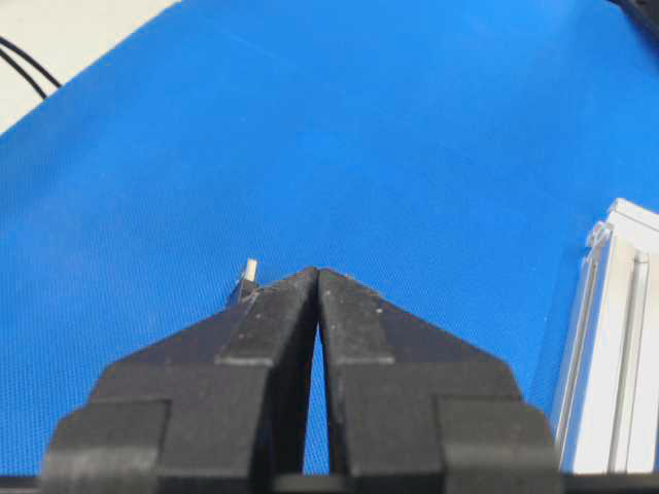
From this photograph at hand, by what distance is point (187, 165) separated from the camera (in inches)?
12.44

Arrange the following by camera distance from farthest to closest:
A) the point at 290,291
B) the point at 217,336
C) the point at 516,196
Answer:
the point at 516,196 → the point at 290,291 → the point at 217,336

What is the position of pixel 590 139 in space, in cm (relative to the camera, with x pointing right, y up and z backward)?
(15.5, 6.8, -39.0)

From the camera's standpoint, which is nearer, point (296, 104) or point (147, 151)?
point (147, 151)

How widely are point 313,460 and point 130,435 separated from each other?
7.06 inches

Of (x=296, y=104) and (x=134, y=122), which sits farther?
(x=296, y=104)

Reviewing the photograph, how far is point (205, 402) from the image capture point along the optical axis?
0.072 m

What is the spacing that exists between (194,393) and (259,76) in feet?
1.035

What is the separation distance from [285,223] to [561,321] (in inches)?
5.22

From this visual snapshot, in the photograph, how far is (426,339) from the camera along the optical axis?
93 millimetres

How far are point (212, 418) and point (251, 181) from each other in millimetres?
255

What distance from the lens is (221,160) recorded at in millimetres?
323

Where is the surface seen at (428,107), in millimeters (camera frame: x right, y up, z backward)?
(59, 85, -381)

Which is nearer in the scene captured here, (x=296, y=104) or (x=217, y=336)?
(x=217, y=336)

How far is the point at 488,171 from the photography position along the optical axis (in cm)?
35.9

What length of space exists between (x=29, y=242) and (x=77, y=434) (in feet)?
0.739

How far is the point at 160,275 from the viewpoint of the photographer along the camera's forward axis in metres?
0.274

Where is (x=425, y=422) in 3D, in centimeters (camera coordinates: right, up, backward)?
(1.1, -1.7, -7.0)

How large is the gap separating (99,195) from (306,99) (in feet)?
0.421

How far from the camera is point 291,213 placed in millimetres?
311

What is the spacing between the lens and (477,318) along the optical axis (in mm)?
295

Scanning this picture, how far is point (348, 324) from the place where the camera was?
101 millimetres

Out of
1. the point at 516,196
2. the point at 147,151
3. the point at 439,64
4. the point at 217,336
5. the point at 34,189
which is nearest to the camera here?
the point at 217,336
